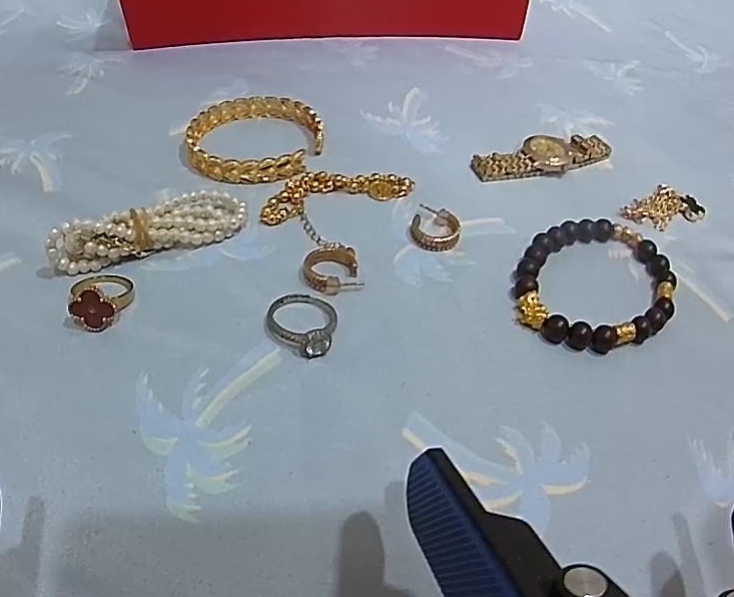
Please tell me the depth of the point at column 686, row 291 as seen from the camera.
[A] 173.2 cm
[B] 85.7 cm
[C] 21.0 cm
[D] 42.4 cm
[C]

Please tell me the depth of the point at column 288, row 314 as seen from the camera.
[A] 64.5 cm
[B] 42.5 cm
[C] 28.0 cm
[D] 18.4 cm
[D]

Please tell me the depth of the point at column 89, row 436 as seen from the camera.
[A] 148.7 cm
[B] 31.8 cm
[C] 68.7 cm
[D] 14.7 cm
[D]

Please tell me the depth of the point at column 195, row 270 as seen from the camera.
[A] 12.2 cm
[B] 19.5 cm
[C] 7.7 cm
[B]

